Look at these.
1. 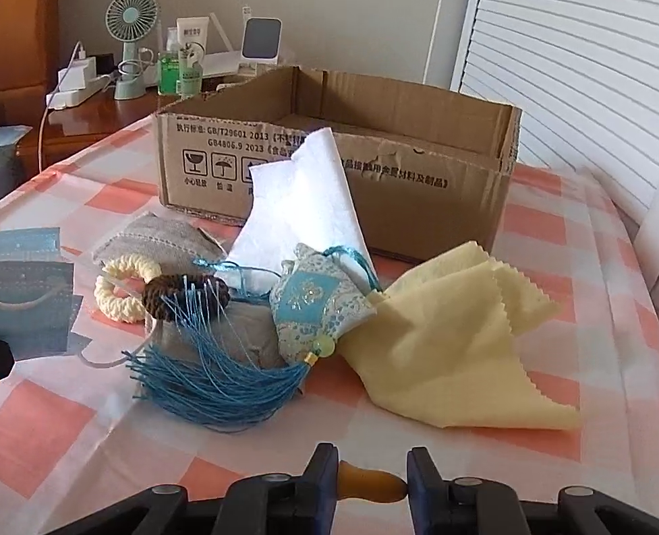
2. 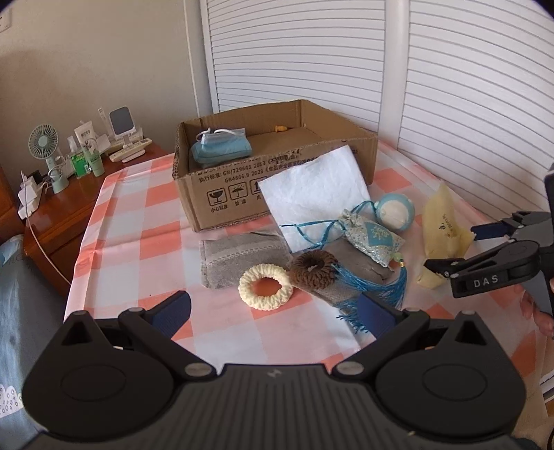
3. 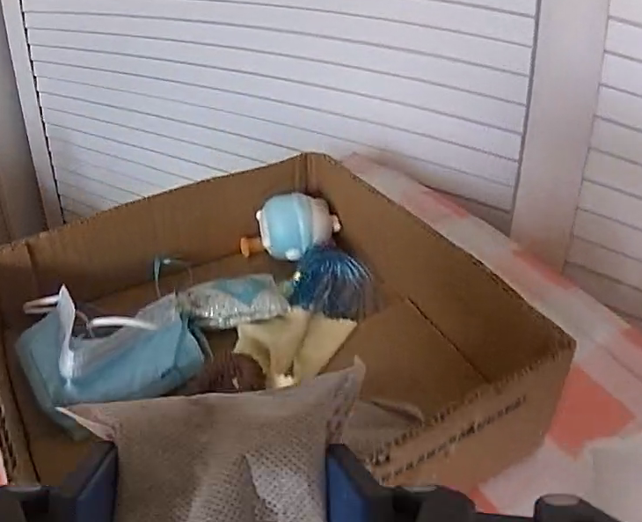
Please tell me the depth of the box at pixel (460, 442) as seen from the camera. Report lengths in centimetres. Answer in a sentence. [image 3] The box at pixel (460, 442) appears at a camera distance of 26.9 centimetres.
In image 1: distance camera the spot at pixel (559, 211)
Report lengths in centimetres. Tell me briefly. The depth of the spot at pixel (559, 211) is 43.8 centimetres.
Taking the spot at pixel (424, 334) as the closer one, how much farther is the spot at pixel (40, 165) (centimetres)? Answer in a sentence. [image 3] Along the depth axis, the spot at pixel (40, 165) lies beyond the spot at pixel (424, 334) by 58.7 centimetres.
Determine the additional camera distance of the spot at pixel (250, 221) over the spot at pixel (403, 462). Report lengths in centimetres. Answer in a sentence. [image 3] The depth gap between the spot at pixel (403, 462) and the farther spot at pixel (250, 221) is 21.3 centimetres.
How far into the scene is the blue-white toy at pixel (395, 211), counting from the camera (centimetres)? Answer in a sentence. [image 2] The image puts the blue-white toy at pixel (395, 211) at a depth of 25.0 centimetres.
